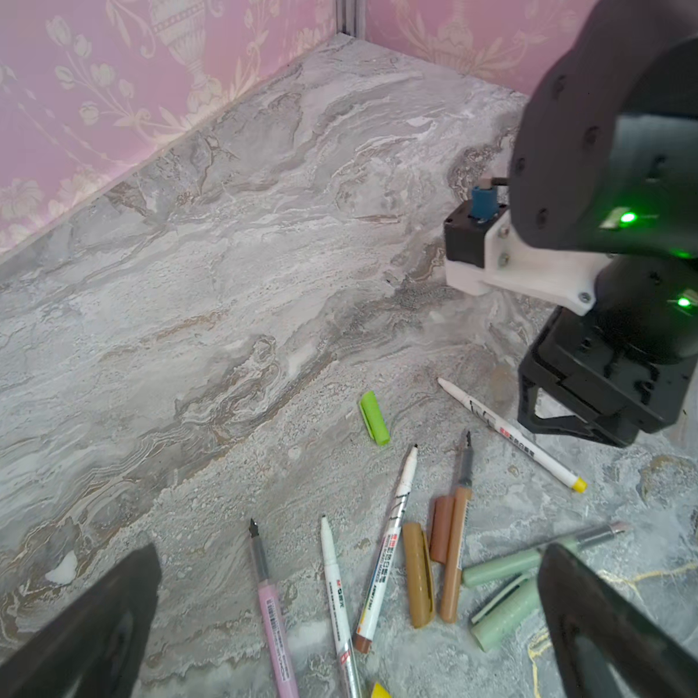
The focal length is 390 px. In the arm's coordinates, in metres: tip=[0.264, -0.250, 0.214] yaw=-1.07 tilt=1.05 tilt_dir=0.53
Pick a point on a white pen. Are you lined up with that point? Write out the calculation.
White pen: pixel (490, 417)
Going straight down, the gripper lands at: (356, 602)
Error right in the picture: about 0.112 m
Error up in the picture: about 0.120 m
Picture right, in the arm's axes = (cos(yaw), sin(yaw)) = (cos(-1.07), sin(-1.07)) = (0.480, -0.877)
Picture up, in the arm's axes = (-sin(yaw), cos(yaw)) = (0.877, 0.480)
Move = error right * picture right + error up * picture up = 0.112 * (0.480, -0.877) + 0.120 * (0.877, 0.480) = (0.159, -0.041) m
New position = tip + move = (0.264, -0.250) + (0.159, -0.041) = (0.423, -0.291) m
Length of the move = sqrt(0.159^2 + (-0.041)^2) = 0.164 m
Lined up (within 0.02 m)? 0.164 >= 0.02, so no
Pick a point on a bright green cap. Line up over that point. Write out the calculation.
Bright green cap: pixel (370, 408)
Going straight down, the gripper lands at: (356, 602)
Error right in the picture: about 0.014 m
Error up in the picture: about 0.126 m
Picture right, in the arm's axes = (cos(yaw), sin(yaw)) = (cos(-1.07), sin(-1.07)) = (0.480, -0.877)
Picture up, in the arm's axes = (-sin(yaw), cos(yaw)) = (0.877, 0.480)
Move = error right * picture right + error up * picture up = 0.014 * (0.480, -0.877) + 0.126 * (0.877, 0.480) = (0.117, 0.048) m
New position = tip + move = (0.264, -0.250) + (0.117, 0.048) = (0.381, -0.202) m
Length of the move = sqrt(0.117^2 + 0.048^2) = 0.126 m
Lined up to begin with (within 0.02 m)? 0.126 >= 0.02, so no
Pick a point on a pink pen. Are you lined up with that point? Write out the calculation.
Pink pen: pixel (269, 592)
Going straight down, the gripper lands at: (356, 602)
Error right in the picture: about -0.058 m
Error up in the picture: about 0.005 m
Picture right, in the arm's axes = (cos(yaw), sin(yaw)) = (cos(-1.07), sin(-1.07)) = (0.480, -0.877)
Picture up, in the arm's axes = (-sin(yaw), cos(yaw)) = (0.877, 0.480)
Move = error right * picture right + error up * picture up = -0.058 * (0.480, -0.877) + 0.005 * (0.877, 0.480) = (-0.023, 0.053) m
New position = tip + move = (0.264, -0.250) + (-0.023, 0.053) = (0.241, -0.197) m
Length of the move = sqrt((-0.023)^2 + 0.053^2) = 0.058 m
Lined up (within 0.02 m)? 0.058 >= 0.02, so no
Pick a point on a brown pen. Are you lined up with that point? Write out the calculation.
Brown pen: pixel (463, 492)
Going straight down, the gripper lands at: (356, 602)
Error right in the picture: about 0.078 m
Error up in the picture: about 0.062 m
Picture right, in the arm's axes = (cos(yaw), sin(yaw)) = (cos(-1.07), sin(-1.07)) = (0.480, -0.877)
Picture up, in the arm's axes = (-sin(yaw), cos(yaw)) = (0.877, 0.480)
Move = error right * picture right + error up * picture up = 0.078 * (0.480, -0.877) + 0.062 * (0.877, 0.480) = (0.092, -0.039) m
New position = tip + move = (0.264, -0.250) + (0.092, -0.039) = (0.356, -0.289) m
Length of the move = sqrt(0.092^2 + (-0.039)^2) = 0.100 m
Lined up (within 0.02 m)? 0.100 >= 0.02, so no
